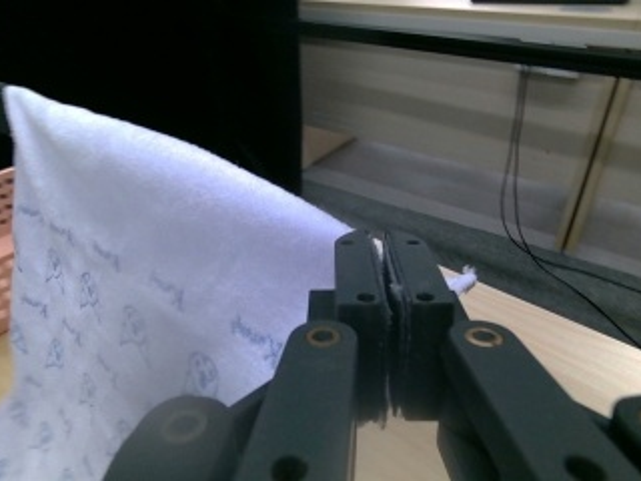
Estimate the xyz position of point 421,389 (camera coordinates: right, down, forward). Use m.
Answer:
(0.019, 0.028, 0.080)

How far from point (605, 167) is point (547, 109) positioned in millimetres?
241

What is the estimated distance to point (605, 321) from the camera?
1206 millimetres

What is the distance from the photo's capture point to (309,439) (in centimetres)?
5.1

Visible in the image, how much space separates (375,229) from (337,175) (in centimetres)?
45.2

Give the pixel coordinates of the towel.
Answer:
[133,231]

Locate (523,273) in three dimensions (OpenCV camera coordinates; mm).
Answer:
(664, 108, 1392)

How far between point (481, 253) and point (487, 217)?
6.86 inches

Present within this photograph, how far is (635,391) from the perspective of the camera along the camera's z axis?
0.338 m

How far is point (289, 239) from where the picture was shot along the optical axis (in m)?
0.143

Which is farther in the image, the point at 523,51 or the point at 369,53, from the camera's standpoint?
the point at 369,53

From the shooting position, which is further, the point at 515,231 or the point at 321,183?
the point at 321,183

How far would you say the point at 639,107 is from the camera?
3.640ft

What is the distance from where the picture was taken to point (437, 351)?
7.8 cm

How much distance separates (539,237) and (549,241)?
0.042 m

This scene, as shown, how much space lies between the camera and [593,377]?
35.1 cm

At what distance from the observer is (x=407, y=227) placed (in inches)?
65.67

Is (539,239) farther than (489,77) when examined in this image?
Yes
